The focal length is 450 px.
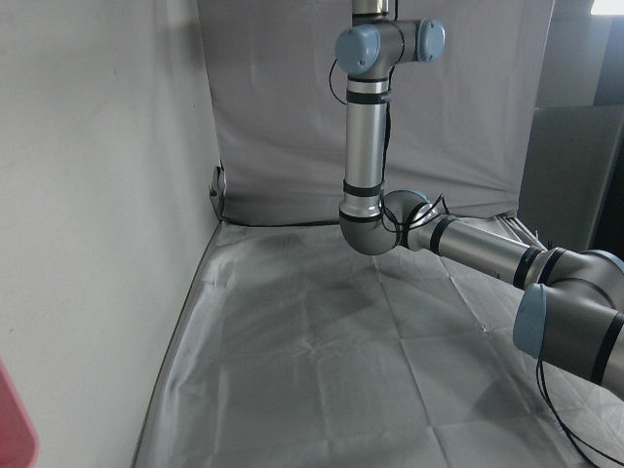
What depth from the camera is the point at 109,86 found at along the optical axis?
2.040 ft

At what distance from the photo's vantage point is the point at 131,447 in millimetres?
678

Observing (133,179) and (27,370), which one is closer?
(27,370)

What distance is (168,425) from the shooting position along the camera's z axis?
0.717 m

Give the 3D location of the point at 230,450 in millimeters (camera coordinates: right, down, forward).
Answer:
(-125, 328, 679)

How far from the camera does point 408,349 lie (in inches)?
33.72

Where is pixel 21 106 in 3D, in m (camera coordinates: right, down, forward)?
(-0.288, -0.126, 0.442)

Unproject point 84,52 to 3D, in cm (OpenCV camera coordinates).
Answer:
(-28.5, -22.6, 55.8)

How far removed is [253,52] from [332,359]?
83.2cm

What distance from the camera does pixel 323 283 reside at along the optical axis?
1.034 meters

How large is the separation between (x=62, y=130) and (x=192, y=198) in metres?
0.515

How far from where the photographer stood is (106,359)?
60.0cm

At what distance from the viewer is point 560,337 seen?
62.3 centimetres

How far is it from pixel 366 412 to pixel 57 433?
0.447 metres

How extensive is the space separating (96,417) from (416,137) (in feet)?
3.436

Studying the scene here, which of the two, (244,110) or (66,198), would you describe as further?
(244,110)

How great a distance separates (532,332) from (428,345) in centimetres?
25.1

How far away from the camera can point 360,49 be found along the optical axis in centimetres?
78.4

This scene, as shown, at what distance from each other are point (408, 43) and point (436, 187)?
56.4cm

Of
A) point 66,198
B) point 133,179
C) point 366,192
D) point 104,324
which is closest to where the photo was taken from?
point 66,198

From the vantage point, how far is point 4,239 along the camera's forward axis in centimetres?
41.1

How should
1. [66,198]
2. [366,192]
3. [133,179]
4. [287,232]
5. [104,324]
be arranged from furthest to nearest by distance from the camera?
[287,232]
[366,192]
[133,179]
[104,324]
[66,198]

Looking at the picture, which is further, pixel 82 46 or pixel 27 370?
pixel 82 46
